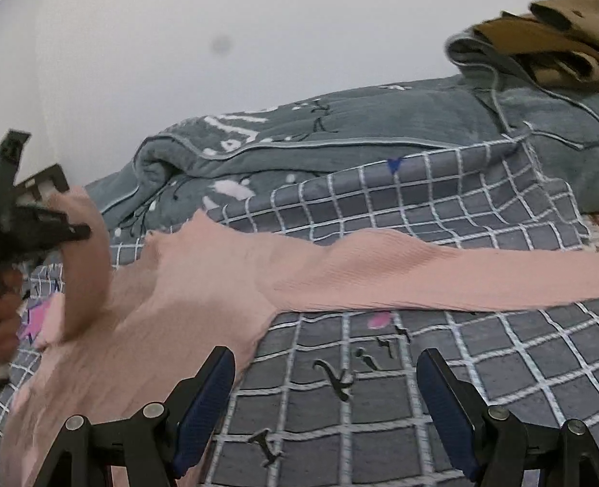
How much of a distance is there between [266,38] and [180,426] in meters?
0.87

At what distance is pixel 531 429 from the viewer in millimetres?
47

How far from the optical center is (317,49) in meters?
0.67

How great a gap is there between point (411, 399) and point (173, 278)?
0.34 m

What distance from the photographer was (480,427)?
0.05m

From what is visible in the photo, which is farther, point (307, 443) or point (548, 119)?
point (548, 119)

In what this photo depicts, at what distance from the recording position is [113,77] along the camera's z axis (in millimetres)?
782

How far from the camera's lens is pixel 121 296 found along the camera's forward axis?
0.38 meters

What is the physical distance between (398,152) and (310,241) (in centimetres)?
17.0

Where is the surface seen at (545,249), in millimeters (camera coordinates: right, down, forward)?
(260, -2, 236)

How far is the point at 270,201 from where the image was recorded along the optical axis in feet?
1.37

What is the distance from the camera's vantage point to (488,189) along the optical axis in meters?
0.34

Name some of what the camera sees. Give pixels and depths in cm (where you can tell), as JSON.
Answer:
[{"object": "raised sleeve", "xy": [84, 264]}, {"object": "cover", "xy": [369, 476], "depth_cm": 11.2}]

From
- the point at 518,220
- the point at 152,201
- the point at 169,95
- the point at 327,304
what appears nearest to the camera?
the point at 327,304

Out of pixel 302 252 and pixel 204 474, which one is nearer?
pixel 204 474

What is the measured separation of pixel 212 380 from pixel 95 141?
123.0 cm

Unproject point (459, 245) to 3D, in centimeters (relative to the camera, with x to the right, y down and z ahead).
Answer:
(16.6, 0.0, 27.9)

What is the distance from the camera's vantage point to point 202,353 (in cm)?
23.7
